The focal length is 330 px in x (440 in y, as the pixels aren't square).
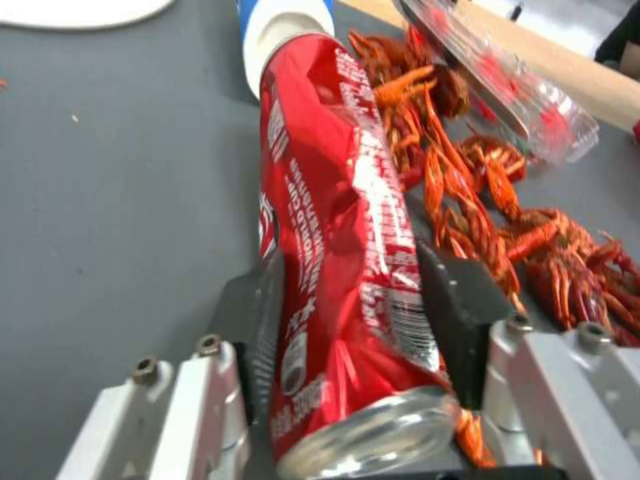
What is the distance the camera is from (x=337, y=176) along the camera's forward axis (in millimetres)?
119

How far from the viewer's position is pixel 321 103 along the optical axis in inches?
5.33

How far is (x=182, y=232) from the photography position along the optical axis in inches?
5.98

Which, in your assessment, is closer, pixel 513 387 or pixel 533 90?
pixel 513 387

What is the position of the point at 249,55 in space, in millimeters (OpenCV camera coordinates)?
(-42, -85, 194)

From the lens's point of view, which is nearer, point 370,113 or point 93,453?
point 93,453

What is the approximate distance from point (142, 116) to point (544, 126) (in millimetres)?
229

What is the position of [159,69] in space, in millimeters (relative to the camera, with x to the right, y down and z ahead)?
(-103, -85, 209)

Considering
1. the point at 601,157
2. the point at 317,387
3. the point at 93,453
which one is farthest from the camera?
the point at 601,157

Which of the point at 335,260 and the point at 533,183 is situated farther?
the point at 533,183

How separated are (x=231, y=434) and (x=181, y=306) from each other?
6.4 cm

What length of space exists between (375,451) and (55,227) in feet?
0.47

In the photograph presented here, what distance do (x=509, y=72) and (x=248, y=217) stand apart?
0.560ft

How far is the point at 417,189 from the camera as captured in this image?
204mm

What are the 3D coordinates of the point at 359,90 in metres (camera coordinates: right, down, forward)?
(0.018, -0.051, 0.142)

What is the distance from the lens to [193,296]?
137 mm

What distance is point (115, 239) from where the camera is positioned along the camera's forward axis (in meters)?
0.14

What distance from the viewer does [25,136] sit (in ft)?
0.51

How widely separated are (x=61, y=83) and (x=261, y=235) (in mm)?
135

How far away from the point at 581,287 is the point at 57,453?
0.772ft

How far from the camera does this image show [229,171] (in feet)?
0.59

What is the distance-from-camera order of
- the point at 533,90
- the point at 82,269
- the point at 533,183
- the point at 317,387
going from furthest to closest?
the point at 533,183 > the point at 533,90 > the point at 82,269 > the point at 317,387

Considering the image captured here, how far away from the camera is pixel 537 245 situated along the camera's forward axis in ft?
0.63
